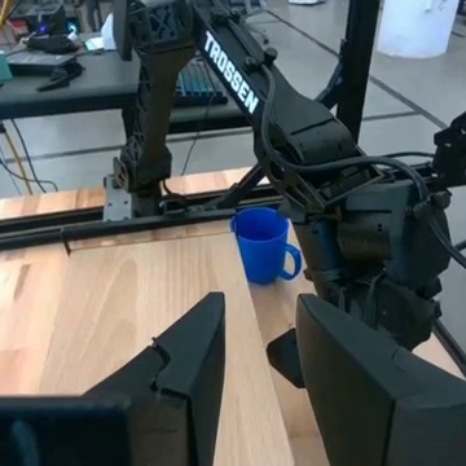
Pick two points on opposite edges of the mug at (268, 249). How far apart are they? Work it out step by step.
True size ≈ 11.6 cm
Edge pixels: (255, 207), (277, 279)
Apparent size = √((277 - 255)² + (279 - 207)²) = 75 px
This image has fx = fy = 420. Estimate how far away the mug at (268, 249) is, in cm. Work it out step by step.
Distance = focal length × true size / apparent size = 420 × 11.6 / 75 = 65.0 cm
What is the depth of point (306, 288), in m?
0.647
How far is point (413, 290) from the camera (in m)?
0.318
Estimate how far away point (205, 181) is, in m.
0.897
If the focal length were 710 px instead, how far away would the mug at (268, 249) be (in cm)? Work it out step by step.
Distance = focal length × true size / apparent size = 710 × 11.6 / 75 = 109.8 cm
